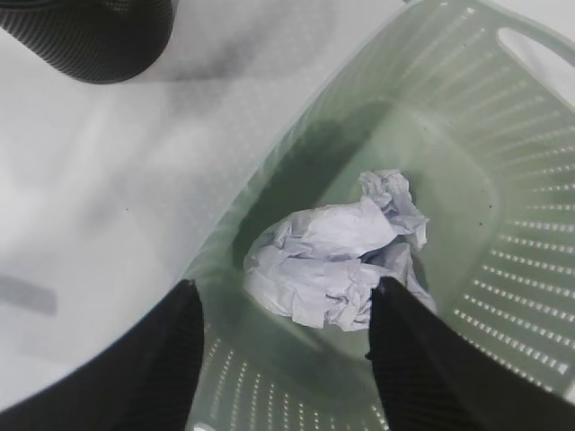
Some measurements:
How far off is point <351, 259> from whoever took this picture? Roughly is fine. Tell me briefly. About 23 cm from the camera.
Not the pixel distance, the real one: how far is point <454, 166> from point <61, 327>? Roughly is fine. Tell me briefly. Around 25 cm, point to point.
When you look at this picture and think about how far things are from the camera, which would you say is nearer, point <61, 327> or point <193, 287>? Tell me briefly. It's point <193, 287>.
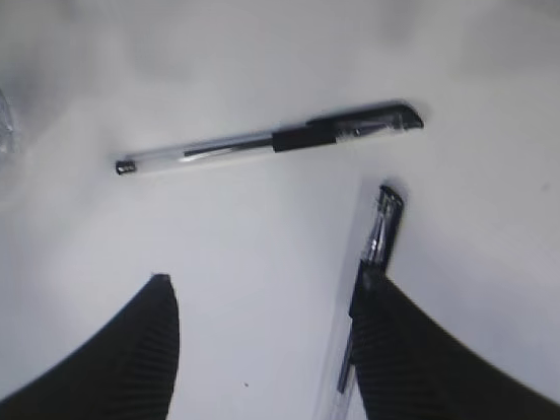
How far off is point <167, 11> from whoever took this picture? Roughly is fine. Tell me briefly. About 24 cm from the camera.
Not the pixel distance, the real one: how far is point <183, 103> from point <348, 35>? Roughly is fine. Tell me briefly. Around 9 cm, point to point.
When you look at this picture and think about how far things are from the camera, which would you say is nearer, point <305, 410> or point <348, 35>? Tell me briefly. It's point <348, 35>.
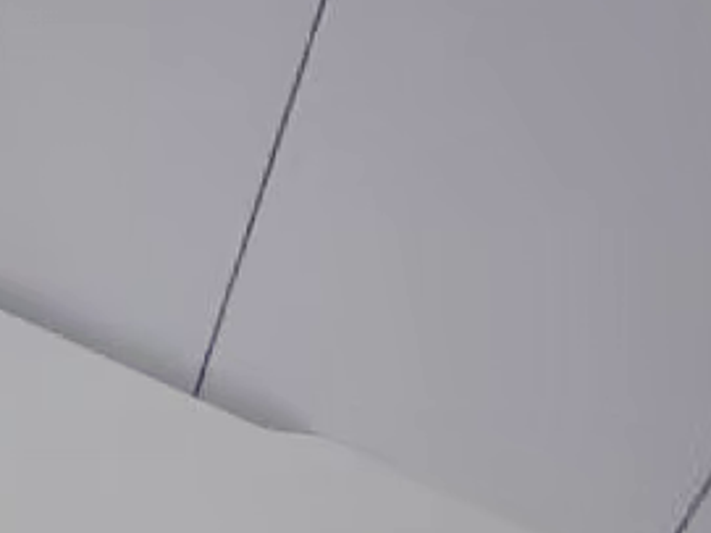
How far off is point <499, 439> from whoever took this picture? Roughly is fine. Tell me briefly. About 105 cm from the camera.
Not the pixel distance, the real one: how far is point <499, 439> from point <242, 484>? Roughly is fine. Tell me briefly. Around 21 cm, point to point.
